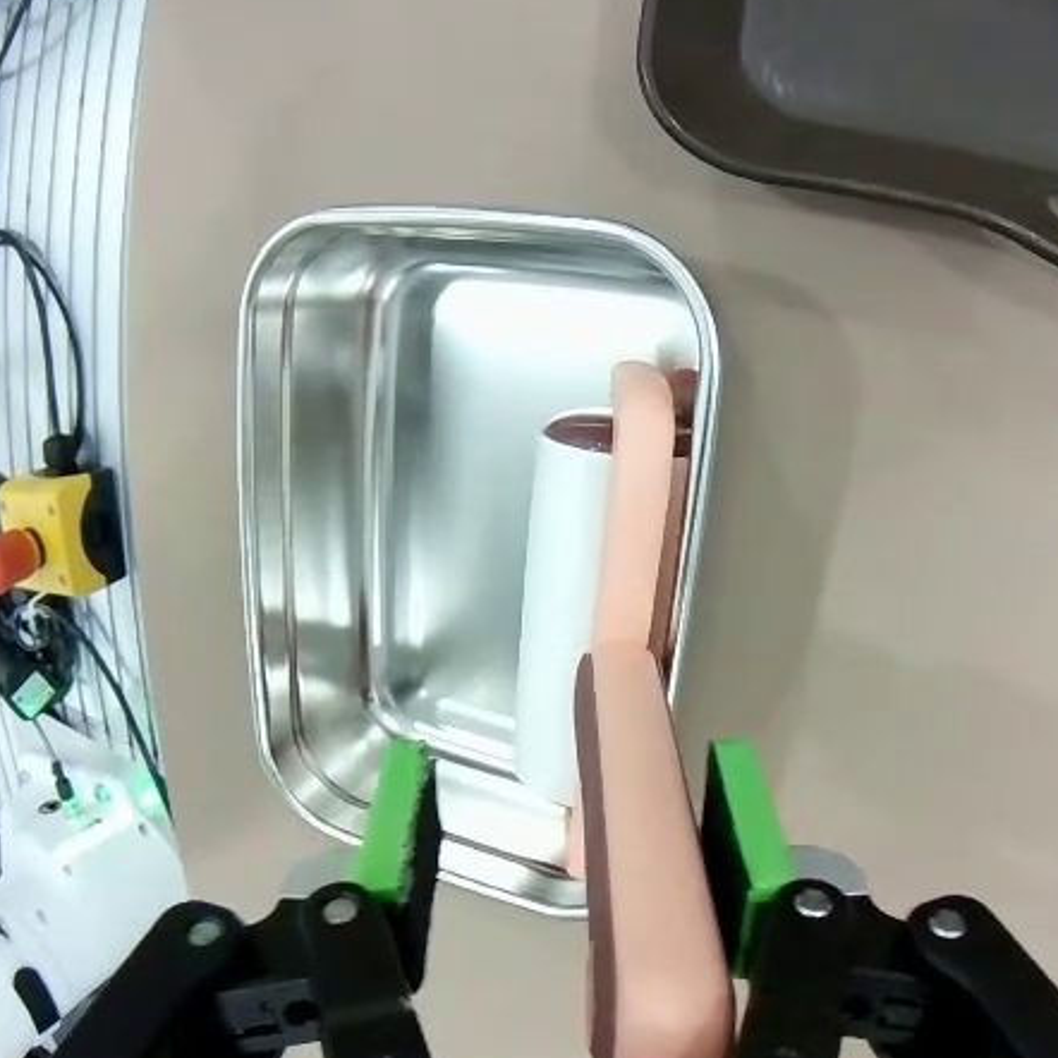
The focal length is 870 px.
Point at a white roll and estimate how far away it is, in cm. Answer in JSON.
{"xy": [566, 551], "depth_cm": 21.0}
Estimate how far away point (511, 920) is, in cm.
31.8
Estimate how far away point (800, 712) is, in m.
0.251
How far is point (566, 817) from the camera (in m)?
0.240
